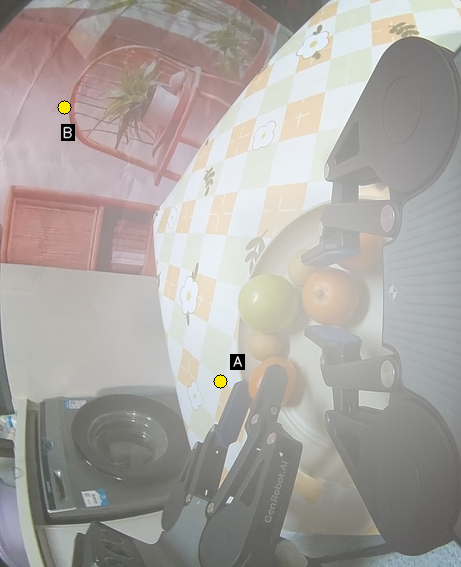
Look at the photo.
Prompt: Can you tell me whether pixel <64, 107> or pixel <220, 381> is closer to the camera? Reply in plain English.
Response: Between pixel <64, 107> and pixel <220, 381>, the lens is nearest to pixel <220, 381>.

